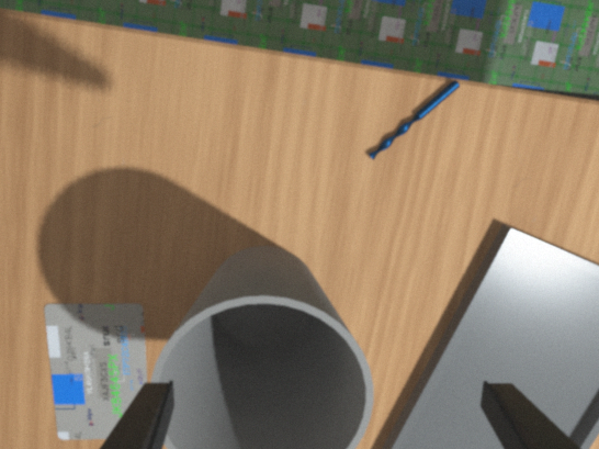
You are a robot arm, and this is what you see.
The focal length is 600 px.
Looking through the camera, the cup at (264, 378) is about 30.8 centimetres away.
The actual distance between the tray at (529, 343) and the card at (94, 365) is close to 24.8 centimetres.
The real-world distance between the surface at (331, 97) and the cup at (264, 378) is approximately 14.8 centimetres.
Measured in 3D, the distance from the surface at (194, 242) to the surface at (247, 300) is 10.9 centimetres.
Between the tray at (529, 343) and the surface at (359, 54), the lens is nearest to the tray at (529, 343).
